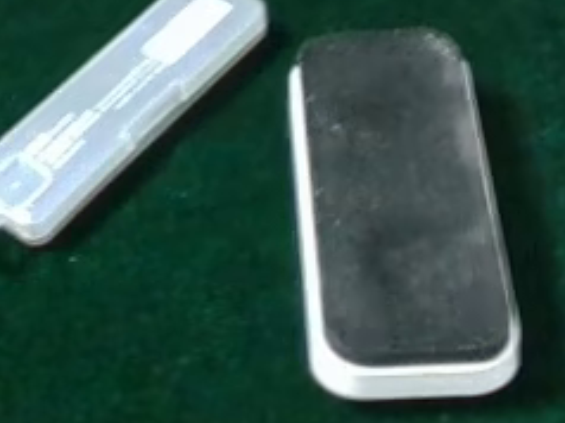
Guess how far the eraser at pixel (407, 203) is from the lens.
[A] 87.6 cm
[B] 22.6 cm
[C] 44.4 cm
[C] 44.4 cm
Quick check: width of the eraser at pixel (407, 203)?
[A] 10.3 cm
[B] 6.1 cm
[B] 6.1 cm
